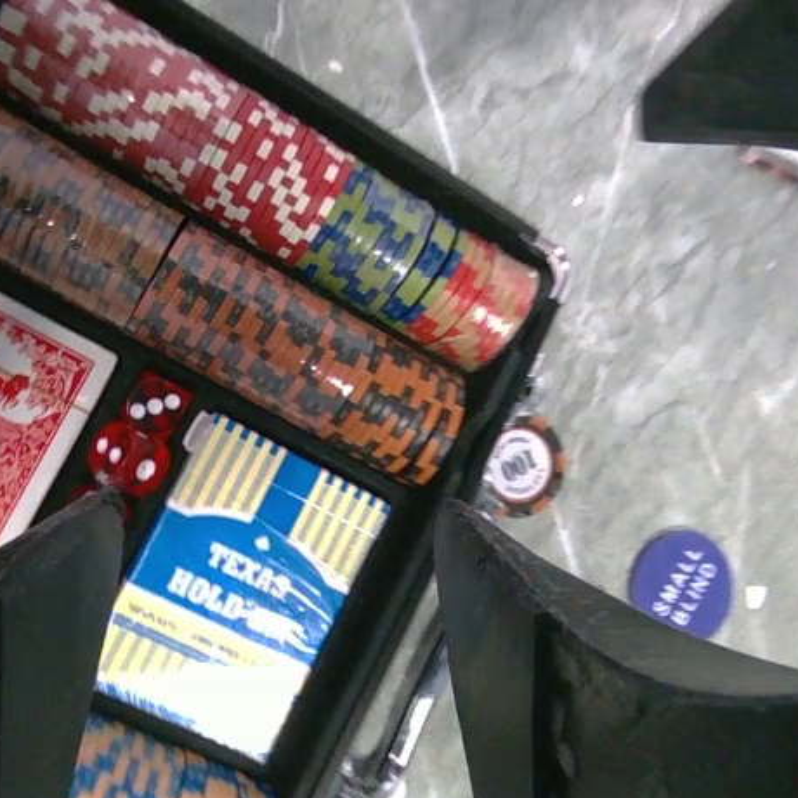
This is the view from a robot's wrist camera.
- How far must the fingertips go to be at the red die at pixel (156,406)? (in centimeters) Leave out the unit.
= 9.2
